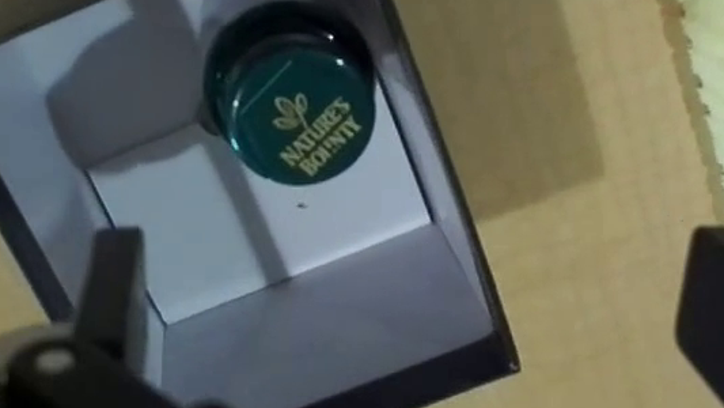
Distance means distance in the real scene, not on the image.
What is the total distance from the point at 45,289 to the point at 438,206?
161mm

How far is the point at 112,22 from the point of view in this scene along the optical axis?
346mm

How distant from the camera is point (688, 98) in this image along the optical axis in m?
0.40

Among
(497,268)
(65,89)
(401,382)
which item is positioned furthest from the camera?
(497,268)

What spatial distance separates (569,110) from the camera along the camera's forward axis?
0.39m

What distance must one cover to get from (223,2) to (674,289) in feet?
0.73

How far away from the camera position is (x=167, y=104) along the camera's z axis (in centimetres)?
36.2

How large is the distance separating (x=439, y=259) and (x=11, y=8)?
0.18 m

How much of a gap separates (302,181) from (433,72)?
12.5 centimetres

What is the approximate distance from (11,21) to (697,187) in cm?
27.9

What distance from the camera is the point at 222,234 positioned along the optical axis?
38.6 centimetres

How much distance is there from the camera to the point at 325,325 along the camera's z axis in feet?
1.20

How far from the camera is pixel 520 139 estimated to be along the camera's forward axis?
0.39 meters

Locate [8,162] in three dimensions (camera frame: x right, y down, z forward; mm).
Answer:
(-104, -12, 283)

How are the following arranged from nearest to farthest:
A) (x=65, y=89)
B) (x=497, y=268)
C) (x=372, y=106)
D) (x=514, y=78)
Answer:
(x=372, y=106)
(x=65, y=89)
(x=514, y=78)
(x=497, y=268)

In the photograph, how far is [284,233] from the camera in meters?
0.39

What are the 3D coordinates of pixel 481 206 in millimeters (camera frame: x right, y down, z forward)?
(46, 1, 404)

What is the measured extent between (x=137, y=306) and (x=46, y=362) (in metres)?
0.02

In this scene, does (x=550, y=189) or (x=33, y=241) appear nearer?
(x=33, y=241)

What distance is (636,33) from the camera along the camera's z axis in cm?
38.4

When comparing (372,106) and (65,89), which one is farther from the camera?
(65,89)

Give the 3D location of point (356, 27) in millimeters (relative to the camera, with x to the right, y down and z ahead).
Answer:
(-2, -50, 286)

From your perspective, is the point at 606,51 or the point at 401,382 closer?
the point at 401,382
